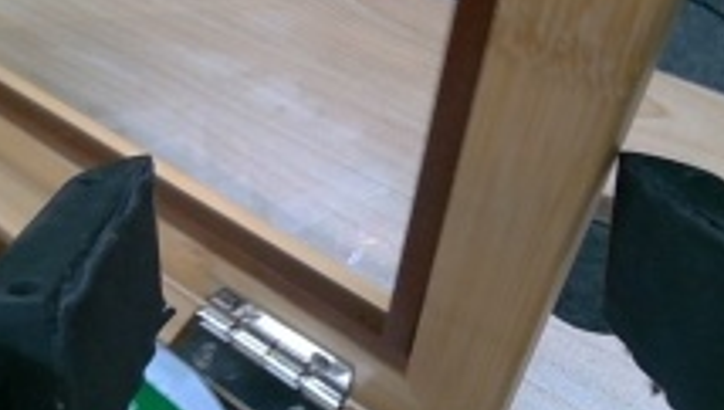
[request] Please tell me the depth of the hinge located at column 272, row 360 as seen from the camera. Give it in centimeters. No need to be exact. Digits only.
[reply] 16
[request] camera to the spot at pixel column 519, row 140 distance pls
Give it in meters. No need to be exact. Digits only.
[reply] 0.08
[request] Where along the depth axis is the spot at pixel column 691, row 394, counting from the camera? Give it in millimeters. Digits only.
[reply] 84
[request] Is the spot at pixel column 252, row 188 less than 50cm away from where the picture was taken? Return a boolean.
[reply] True
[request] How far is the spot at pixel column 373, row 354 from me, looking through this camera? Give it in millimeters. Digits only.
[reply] 142
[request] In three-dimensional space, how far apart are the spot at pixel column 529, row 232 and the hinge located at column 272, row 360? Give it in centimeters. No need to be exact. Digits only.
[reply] 8
